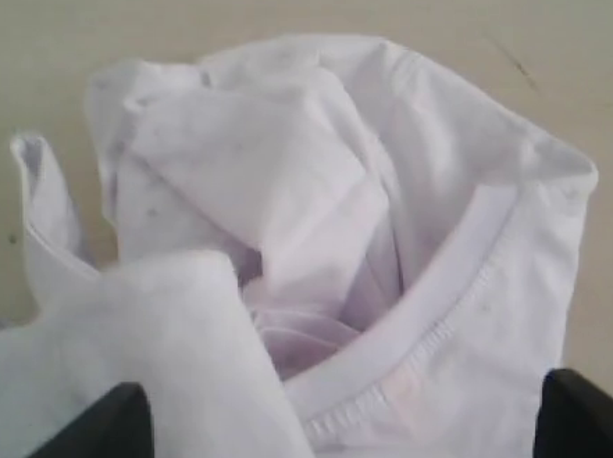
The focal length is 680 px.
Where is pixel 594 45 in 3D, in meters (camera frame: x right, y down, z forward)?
(0.139, -0.089, 0.327)

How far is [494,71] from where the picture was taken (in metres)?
0.334

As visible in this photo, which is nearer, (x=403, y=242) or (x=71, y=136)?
(x=403, y=242)

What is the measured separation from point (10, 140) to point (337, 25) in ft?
0.607

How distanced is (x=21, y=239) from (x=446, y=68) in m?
0.231

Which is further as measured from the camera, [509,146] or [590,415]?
[509,146]

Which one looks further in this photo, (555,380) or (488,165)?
(488,165)

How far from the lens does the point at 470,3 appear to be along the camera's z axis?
34.9 cm

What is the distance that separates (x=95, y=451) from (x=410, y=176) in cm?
24.7

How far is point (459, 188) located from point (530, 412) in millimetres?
106

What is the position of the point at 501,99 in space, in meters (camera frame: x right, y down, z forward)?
(0.094, -0.063, 0.328)

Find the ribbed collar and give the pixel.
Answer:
(434, 312)

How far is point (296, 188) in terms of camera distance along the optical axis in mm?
253

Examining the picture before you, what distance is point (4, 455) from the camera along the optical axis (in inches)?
9.56

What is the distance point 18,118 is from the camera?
1.257ft

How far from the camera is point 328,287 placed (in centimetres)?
26.7

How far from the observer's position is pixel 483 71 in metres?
0.335

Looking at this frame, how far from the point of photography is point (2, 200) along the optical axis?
36.8 cm
